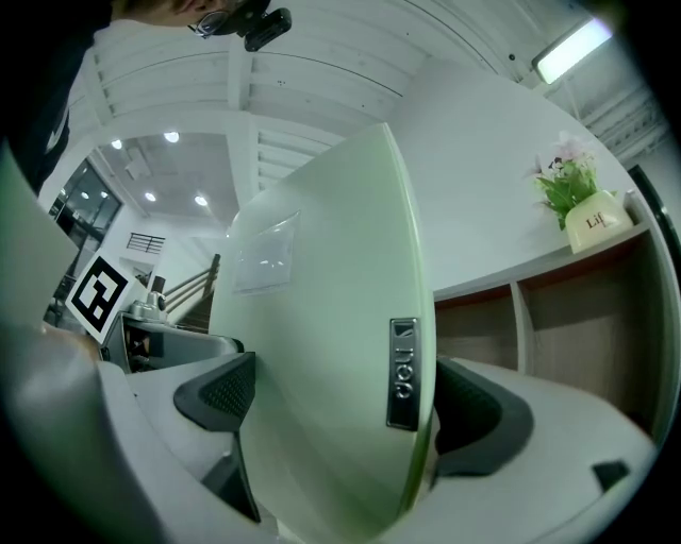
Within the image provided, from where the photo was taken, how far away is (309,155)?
1661 millimetres

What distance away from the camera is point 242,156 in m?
1.36

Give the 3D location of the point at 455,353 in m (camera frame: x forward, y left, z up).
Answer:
(0.366, -0.320, -0.227)

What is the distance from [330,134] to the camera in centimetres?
125.0

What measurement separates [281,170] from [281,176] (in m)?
0.10

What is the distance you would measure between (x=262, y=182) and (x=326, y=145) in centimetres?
109.4

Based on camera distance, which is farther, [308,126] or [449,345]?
[308,126]

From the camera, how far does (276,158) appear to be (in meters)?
1.68

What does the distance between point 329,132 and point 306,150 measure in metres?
0.48

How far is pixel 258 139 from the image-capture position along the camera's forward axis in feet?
4.50

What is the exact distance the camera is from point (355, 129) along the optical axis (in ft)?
4.35

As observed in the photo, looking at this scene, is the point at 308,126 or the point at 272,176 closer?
the point at 308,126

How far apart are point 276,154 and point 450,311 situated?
7.448ft

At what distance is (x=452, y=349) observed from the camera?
14.94 inches

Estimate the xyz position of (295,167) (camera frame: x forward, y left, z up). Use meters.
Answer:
(1.808, 0.591, 1.348)

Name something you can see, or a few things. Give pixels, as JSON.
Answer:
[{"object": "small silver label", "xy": [402, 372]}, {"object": "cushion", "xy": [331, 350]}]

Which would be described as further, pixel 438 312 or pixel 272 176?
pixel 272 176

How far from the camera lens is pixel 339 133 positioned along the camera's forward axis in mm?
1262
